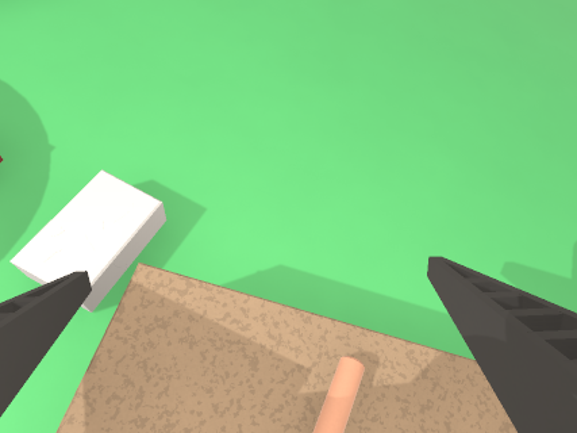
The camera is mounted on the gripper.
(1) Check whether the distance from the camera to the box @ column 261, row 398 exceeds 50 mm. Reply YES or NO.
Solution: YES
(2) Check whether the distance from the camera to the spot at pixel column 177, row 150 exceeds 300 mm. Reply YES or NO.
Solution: NO
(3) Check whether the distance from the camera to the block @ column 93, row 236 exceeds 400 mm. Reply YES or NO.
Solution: NO
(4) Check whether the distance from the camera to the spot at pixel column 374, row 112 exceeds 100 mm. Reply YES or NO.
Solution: YES
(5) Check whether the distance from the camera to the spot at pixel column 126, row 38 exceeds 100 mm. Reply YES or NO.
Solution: YES
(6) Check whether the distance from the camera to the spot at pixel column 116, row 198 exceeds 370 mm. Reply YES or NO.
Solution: NO
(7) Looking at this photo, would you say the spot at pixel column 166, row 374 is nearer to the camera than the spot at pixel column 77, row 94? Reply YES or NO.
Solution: YES
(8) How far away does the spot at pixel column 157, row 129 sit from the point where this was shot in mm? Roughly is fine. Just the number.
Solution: 215
